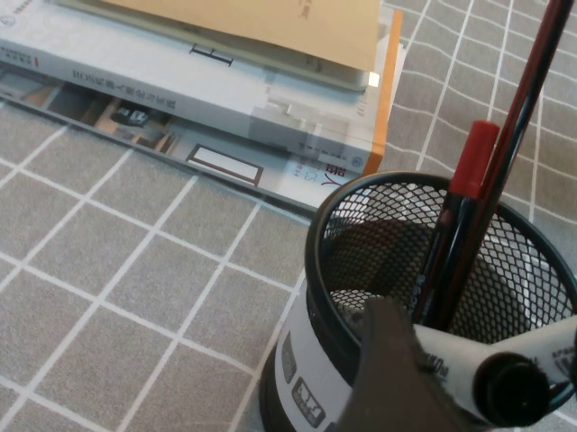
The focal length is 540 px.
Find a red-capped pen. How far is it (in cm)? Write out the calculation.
Location: (473, 162)
Edge pixels: (439, 217), (471, 229)
Apparent size = sqrt((471 - 439)^2 + (229 - 217)^2) = 34 px
Physical size ≈ 1.1 cm
Distance = focal length * physical size / apparent size = 540 * 1.1 / 34 = 17.5 cm
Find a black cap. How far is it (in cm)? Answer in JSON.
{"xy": [512, 390], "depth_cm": 11.5}
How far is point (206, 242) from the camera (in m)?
0.278
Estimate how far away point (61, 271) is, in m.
0.250
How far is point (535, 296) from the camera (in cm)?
19.0
